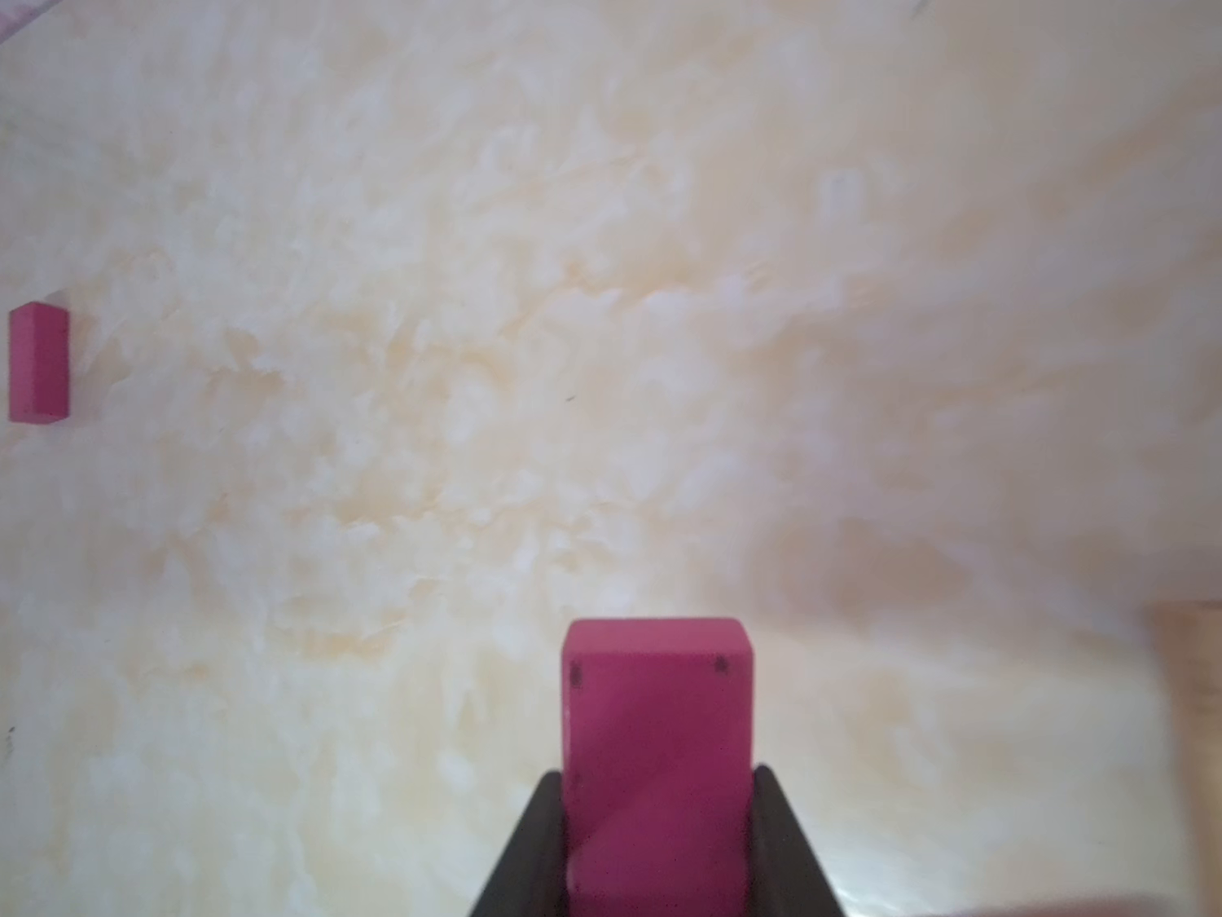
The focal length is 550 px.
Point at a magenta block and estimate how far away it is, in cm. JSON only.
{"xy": [657, 677], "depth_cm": 8.0}
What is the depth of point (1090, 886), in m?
0.13
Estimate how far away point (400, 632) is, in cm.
21.4
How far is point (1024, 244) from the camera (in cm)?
13.9
